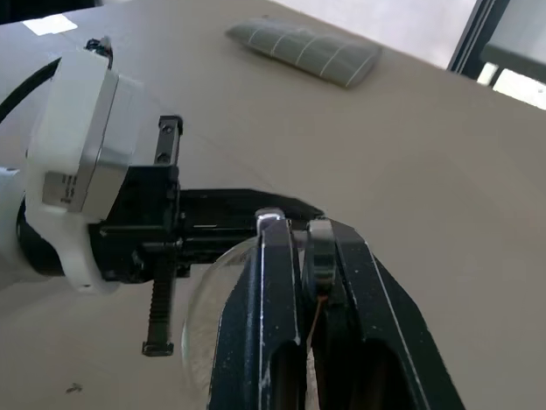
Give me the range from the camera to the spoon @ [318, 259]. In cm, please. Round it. 7 centimeters.
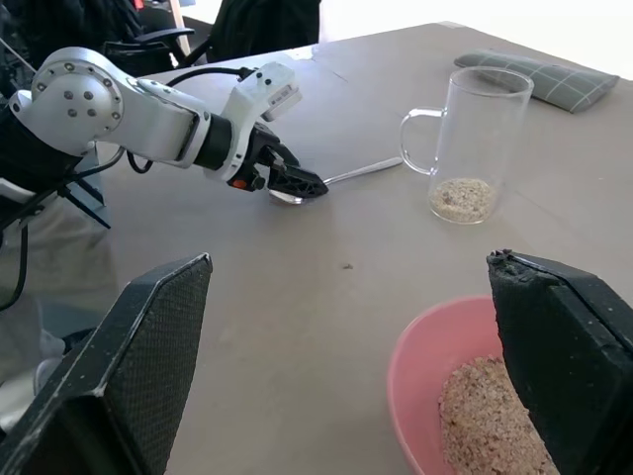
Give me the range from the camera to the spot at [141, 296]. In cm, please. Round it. 7 centimeters.
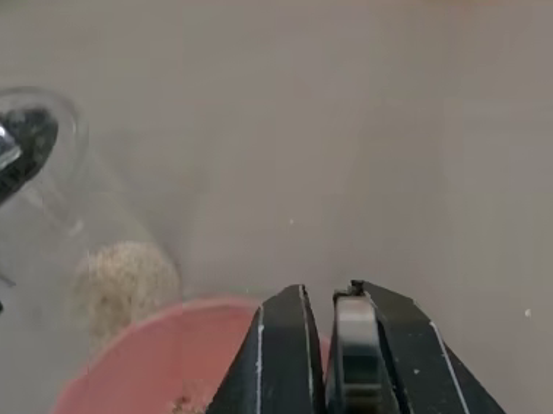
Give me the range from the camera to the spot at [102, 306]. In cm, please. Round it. 31 centimeters.
